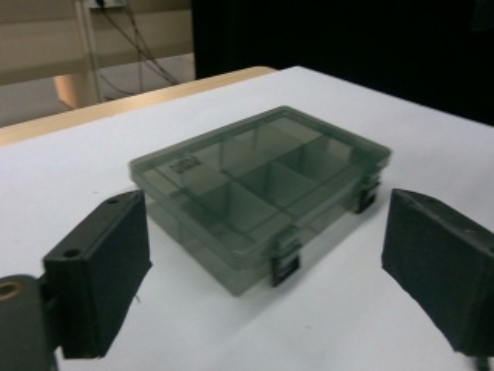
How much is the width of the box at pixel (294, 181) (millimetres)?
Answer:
205
